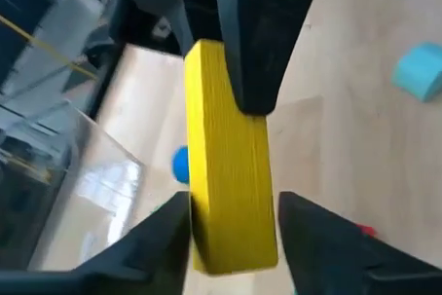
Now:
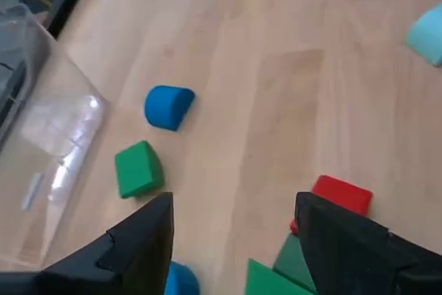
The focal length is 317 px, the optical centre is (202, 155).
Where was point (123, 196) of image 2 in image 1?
hidden
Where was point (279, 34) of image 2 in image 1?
[283, 87]
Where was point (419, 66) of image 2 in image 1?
[408, 103]
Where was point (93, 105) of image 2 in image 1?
[132, 167]
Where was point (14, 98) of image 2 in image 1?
[66, 170]
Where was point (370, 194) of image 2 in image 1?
[369, 228]
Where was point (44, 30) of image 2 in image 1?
[86, 117]
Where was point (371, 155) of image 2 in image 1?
[372, 190]
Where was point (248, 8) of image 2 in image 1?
hidden
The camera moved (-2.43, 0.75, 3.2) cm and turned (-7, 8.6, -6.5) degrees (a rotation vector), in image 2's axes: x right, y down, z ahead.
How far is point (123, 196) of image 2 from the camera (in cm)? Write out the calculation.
Match in image 1: hidden, so can't triangulate
Depth: about 23.0 cm
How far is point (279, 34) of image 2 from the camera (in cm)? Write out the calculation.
Match in image 1: (283, 87)
Lens distortion: small
Without the rotation = (283, 87) rotated by (7, -8.6, 6.5) degrees = (245, 55)
Parallax in x = 245 - 279 = -34 px
Pixels from centre = 245 - 202 = 43 px
Depth = (focal length * move right - pixels from centre * move ahead) / parallax = (317 * (-2.43) - 43 * 3.2) / (-34) = (-770.31 - 137.6) / (-34) = -907.91 / (-34) = 26.7 cm
